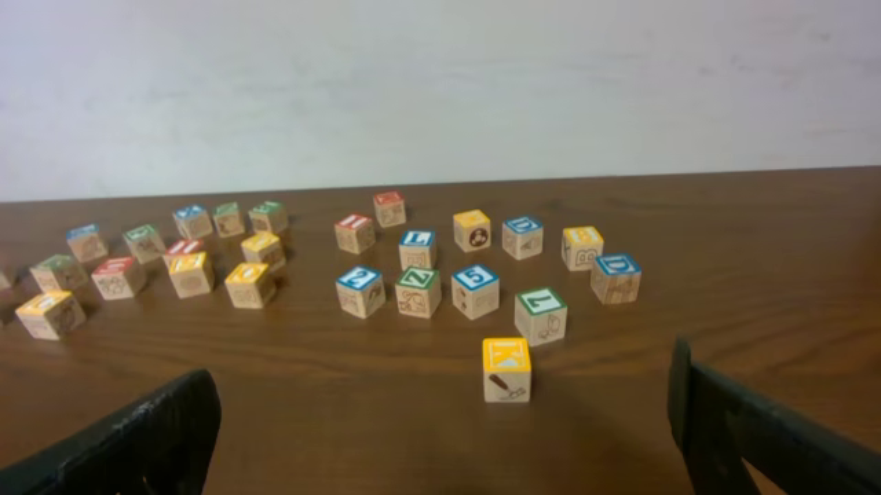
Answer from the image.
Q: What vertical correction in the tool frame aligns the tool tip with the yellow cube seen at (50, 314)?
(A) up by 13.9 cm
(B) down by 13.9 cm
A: B
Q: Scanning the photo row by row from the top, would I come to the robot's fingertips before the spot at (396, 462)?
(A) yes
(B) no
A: A
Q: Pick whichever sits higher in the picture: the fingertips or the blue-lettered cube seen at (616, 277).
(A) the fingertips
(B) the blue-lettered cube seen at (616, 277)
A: B
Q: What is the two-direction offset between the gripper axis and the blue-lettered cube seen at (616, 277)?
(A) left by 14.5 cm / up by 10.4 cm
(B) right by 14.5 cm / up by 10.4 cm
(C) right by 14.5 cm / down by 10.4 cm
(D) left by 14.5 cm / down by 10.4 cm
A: C
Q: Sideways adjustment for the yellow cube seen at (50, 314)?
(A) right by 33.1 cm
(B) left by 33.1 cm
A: B
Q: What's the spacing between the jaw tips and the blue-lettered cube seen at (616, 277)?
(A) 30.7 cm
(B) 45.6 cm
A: A
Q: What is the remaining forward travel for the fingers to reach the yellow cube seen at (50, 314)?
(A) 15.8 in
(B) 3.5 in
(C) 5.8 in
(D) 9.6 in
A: D
